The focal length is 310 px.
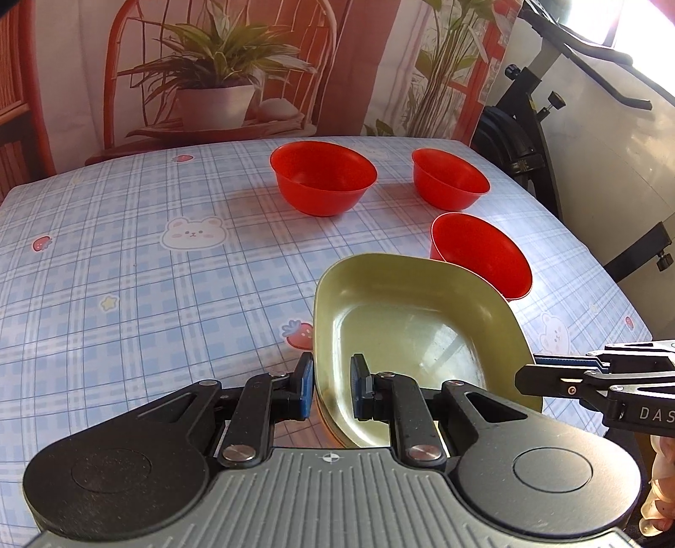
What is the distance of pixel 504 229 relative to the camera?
0.420 metres

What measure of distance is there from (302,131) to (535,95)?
75.5cm

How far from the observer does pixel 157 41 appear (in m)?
0.328

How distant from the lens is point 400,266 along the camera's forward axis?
0.211 m

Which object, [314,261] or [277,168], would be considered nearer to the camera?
[314,261]

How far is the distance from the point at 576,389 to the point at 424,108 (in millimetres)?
745

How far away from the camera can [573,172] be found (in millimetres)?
840

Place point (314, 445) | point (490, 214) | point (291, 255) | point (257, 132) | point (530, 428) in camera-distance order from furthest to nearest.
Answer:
point (257, 132)
point (490, 214)
point (291, 255)
point (314, 445)
point (530, 428)

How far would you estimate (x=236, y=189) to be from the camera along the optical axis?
0.353m

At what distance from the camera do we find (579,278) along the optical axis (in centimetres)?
39.0

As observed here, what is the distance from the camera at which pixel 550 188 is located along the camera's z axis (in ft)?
2.374

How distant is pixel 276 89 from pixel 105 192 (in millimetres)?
368

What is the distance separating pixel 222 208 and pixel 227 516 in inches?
12.87

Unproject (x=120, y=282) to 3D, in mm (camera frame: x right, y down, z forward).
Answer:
(-189, -2, 236)

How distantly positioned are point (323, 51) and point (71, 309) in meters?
0.576

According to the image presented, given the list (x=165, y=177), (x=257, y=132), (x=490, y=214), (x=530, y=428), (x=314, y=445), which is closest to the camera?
(x=530, y=428)

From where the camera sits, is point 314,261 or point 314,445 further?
point 314,261

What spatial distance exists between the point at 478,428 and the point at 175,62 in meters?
0.584

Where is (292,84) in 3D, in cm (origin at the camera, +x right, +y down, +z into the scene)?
(-7.6, -38.4, 51.3)

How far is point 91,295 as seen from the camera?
0.722 feet

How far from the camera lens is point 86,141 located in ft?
1.272

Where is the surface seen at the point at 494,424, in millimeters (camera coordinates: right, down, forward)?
(40, 35, 66)

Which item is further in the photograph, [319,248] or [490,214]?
[490,214]
